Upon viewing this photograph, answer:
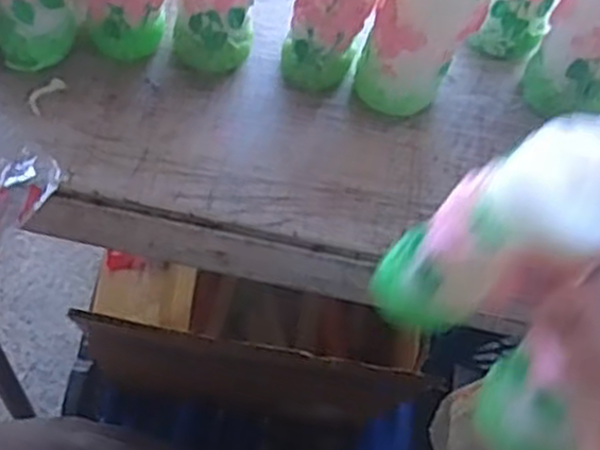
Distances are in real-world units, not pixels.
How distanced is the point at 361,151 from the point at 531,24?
0.106 meters

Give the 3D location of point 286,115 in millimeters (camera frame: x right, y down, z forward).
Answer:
(-9, -55, 415)

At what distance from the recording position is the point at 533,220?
0.253 metres

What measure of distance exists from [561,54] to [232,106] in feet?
0.508

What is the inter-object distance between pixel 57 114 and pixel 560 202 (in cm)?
24.6

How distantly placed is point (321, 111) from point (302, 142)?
0.072ft

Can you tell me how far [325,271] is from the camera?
0.393 m

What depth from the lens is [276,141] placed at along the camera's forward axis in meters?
0.406

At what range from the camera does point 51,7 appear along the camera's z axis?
38.3cm

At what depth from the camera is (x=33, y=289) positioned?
1.135m

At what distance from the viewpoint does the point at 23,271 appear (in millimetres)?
1135

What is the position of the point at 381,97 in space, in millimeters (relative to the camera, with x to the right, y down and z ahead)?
(37, -62, 408)

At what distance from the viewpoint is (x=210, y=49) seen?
0.402 m

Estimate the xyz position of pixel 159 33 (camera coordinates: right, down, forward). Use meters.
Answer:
(-0.073, -0.099, 0.419)

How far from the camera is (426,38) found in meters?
0.373

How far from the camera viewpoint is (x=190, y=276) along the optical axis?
1.931 feet
